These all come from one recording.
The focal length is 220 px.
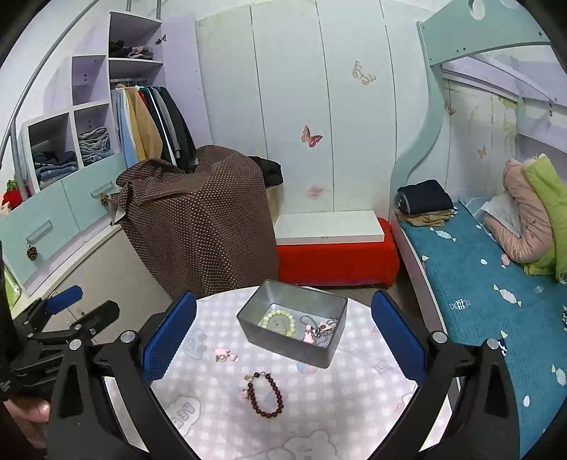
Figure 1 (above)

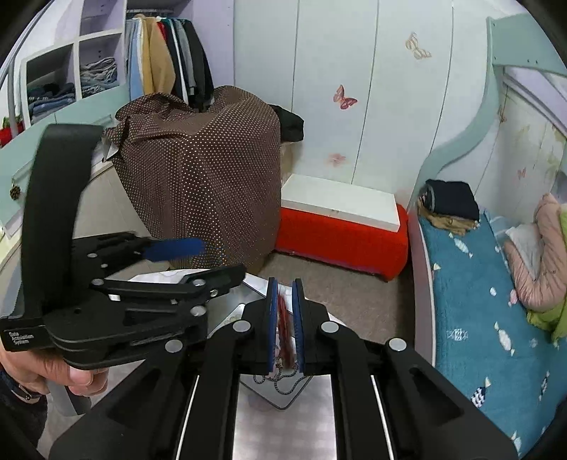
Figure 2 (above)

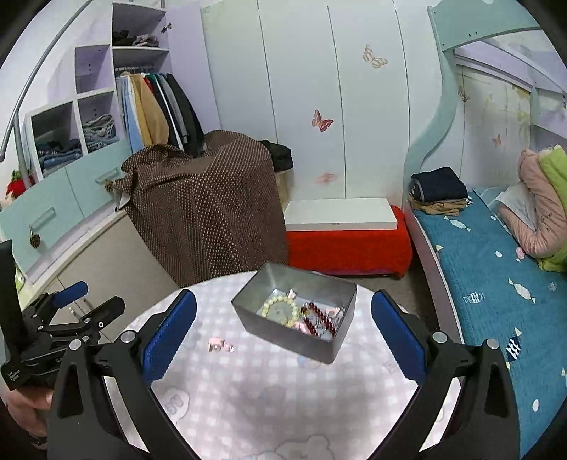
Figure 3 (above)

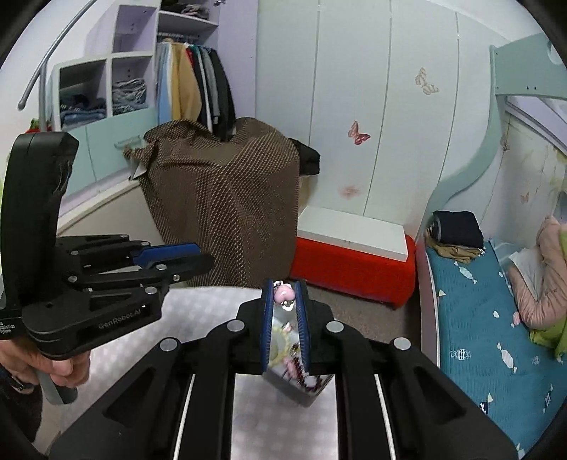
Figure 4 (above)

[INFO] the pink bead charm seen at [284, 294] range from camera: 0.124 m
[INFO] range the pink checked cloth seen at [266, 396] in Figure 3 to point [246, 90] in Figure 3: 1.383 m
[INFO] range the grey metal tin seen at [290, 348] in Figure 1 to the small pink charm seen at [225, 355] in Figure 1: 0.116 m
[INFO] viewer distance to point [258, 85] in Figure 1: 1.085 m
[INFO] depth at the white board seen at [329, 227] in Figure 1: 1.243 m
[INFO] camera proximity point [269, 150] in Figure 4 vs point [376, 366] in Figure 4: point [376, 366] in Figure 4
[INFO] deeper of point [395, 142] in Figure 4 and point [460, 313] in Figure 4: point [395, 142] in Figure 4
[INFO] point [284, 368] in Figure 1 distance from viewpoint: 0.282 m
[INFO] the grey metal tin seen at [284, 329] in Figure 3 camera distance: 0.237 m
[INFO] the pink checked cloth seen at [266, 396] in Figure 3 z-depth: 0.213 m
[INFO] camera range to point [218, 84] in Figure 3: 1.096 m
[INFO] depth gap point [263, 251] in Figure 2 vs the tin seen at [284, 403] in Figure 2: 0.818 m
